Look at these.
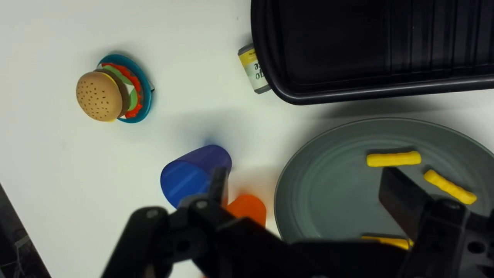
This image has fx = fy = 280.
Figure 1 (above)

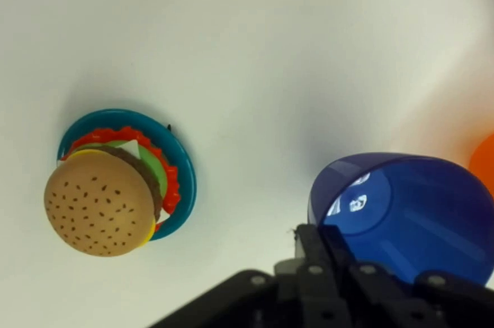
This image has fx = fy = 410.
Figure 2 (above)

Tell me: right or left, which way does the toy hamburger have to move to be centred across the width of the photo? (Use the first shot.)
right
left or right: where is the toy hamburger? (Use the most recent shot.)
left
